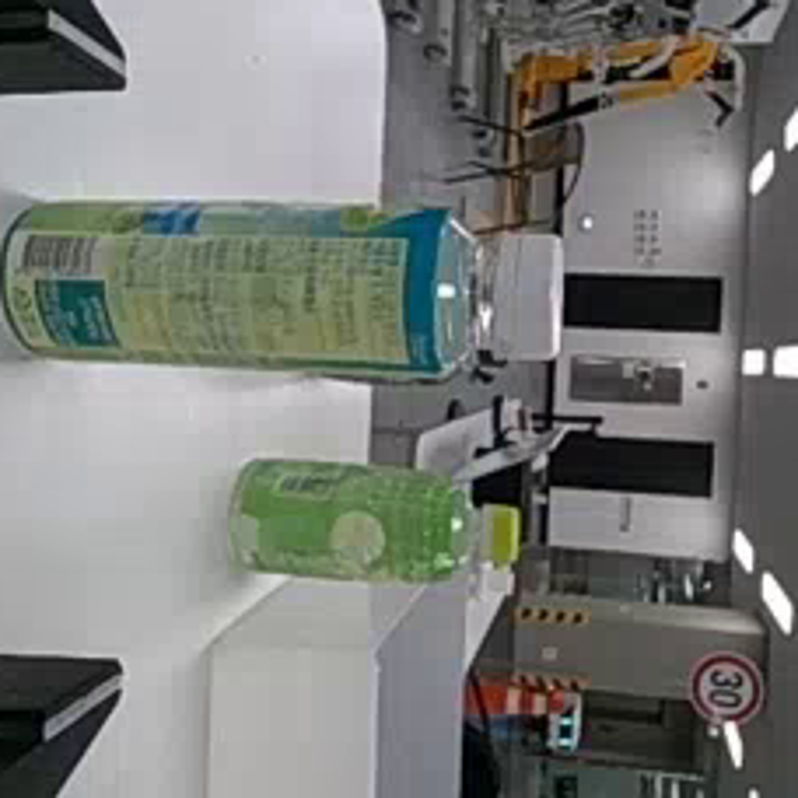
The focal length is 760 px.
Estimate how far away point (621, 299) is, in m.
8.55
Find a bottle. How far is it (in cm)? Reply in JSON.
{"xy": [355, 292], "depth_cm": 22.7}
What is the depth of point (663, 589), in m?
8.64
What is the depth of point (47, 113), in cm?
26.3
